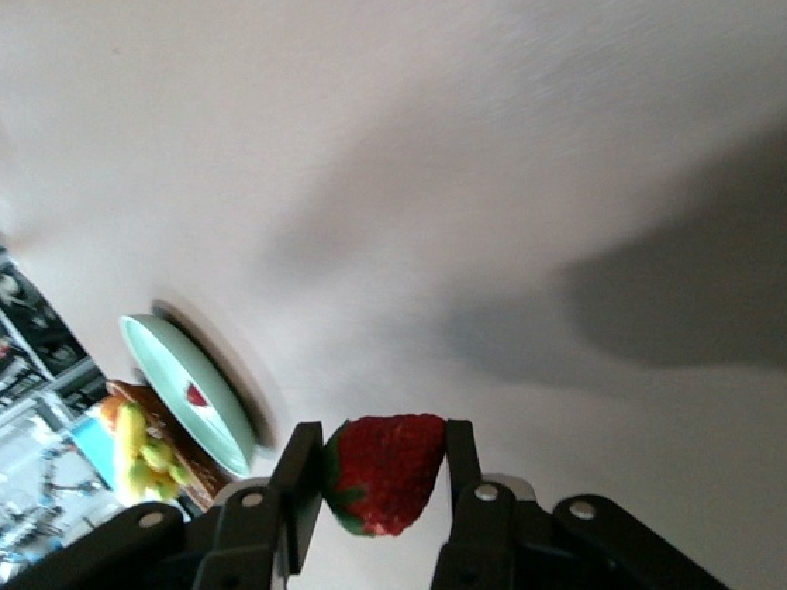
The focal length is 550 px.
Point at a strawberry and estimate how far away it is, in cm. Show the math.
Location: (380, 459)
Edges: (384, 417), (384, 534)
Span in pixels = 534 - 417 = 117 px
True span ≈ 2.8 cm
Distance from the camera = focal length · true span / span in pixels = 550 · 2.8 / 117 = 13.2 cm
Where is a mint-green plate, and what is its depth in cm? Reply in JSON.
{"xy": [171, 379], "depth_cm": 56.5}
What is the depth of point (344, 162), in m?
0.212
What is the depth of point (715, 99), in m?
0.116
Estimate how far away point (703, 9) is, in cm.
10.9
